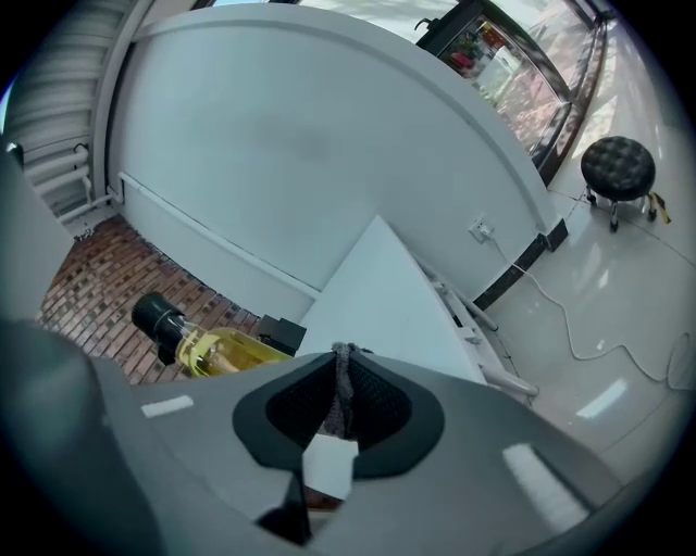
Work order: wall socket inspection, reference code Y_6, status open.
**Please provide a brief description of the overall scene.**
The photo is a wide fisheye view of an interior with a pale wall, a white surface and a glossy tiled floor. A bottle containing yellow liquid lies near the gripper, with a brick-patterned surface behind it. A black stool stands on the right, and a white cable runs across the floor from a wall socket.

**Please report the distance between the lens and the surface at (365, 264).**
36.1 centimetres

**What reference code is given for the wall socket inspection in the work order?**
The reference code given is Y_6.

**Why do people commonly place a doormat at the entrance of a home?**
People commonly place a doormat at the entrance so that dirt and moisture can be wiped from shoes before going inside.

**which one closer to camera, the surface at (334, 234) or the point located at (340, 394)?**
the point located at (340, 394)

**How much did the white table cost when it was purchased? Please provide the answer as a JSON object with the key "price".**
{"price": "cannot be determined from the photo"}

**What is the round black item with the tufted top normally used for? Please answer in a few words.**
Sitting on.

